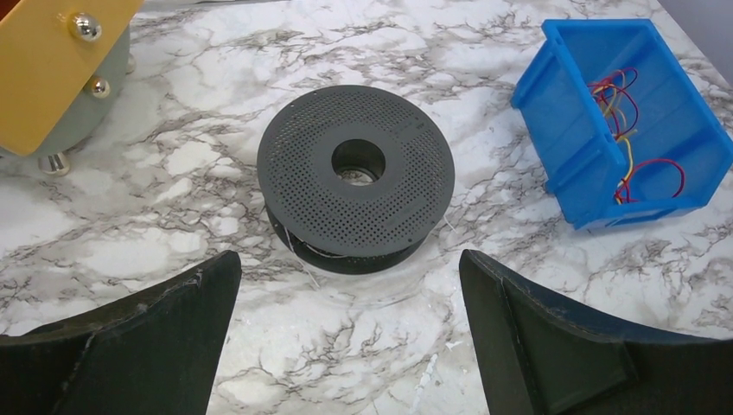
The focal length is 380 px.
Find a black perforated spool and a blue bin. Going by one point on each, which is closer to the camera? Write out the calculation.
Black perforated spool: pixel (349, 127), depth ≈ 39.2 cm
Blue bin: pixel (591, 47), depth ≈ 48.1 cm
Compare the depths: 39.2 < 48.1
Closer to the camera: black perforated spool
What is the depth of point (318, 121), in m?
0.39
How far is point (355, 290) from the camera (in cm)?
39.0
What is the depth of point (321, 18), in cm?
55.3
